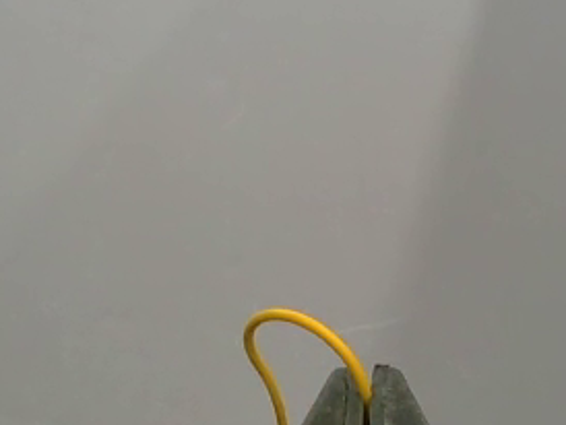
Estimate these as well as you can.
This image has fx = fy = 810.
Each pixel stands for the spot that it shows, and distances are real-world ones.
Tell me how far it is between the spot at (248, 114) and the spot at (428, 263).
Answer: 22.7 centimeters
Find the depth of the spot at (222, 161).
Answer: 71.5 centimeters
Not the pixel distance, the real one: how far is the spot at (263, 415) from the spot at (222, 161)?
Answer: 24.8 centimeters
